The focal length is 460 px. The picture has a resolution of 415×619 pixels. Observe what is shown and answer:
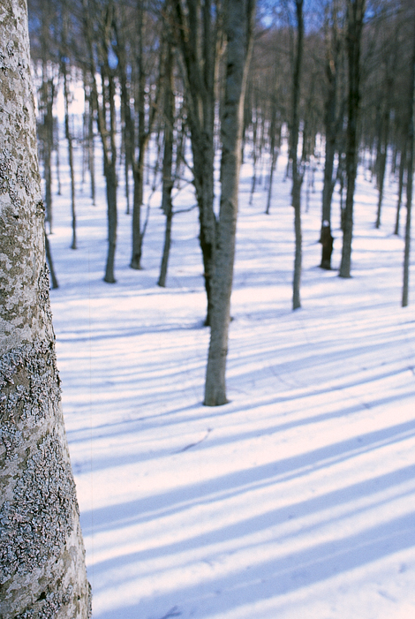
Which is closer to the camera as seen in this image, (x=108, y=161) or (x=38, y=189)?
(x=38, y=189)

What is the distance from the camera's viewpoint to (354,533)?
121 inches

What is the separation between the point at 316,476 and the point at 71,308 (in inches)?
335

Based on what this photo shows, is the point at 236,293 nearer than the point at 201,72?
No

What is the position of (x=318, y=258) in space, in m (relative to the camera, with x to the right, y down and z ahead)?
(3.80, -1.74, 16.20)

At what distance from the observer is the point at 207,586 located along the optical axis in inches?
107

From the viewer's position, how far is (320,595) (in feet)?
8.48

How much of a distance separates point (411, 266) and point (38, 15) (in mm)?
15749

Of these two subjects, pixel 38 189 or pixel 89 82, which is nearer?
pixel 38 189

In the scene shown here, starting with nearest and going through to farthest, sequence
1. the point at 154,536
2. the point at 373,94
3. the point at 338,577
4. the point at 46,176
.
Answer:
the point at 338,577 → the point at 154,536 → the point at 46,176 → the point at 373,94

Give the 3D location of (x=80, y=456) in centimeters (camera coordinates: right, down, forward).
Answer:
(-124, 144, 441)

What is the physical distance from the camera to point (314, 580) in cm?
270

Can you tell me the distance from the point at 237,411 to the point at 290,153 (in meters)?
8.46

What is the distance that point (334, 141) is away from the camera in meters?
15.5

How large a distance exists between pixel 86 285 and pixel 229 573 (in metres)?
11.5

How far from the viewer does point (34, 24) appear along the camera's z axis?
57.1 feet

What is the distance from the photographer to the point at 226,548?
3.03m

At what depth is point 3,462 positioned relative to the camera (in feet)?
1.88

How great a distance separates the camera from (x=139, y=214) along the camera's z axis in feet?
48.6

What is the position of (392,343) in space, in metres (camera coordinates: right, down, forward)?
(2.84, 0.54, 7.23)

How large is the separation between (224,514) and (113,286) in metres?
10.7

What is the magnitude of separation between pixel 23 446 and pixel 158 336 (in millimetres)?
8446

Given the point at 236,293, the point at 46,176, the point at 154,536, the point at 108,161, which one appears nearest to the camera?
the point at 154,536
